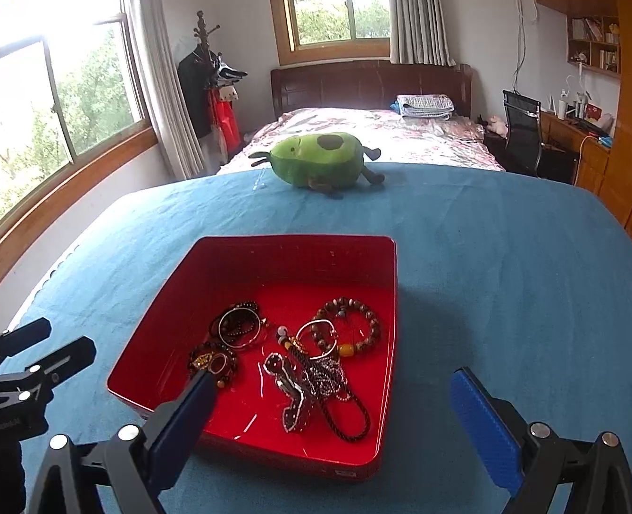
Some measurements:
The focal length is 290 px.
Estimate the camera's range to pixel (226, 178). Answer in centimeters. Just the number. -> 72
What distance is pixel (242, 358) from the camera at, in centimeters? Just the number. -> 29
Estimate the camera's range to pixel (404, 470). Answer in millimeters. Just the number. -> 176
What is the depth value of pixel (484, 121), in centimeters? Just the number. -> 219
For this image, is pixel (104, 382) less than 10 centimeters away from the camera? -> No
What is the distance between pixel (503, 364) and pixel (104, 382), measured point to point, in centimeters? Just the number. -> 47
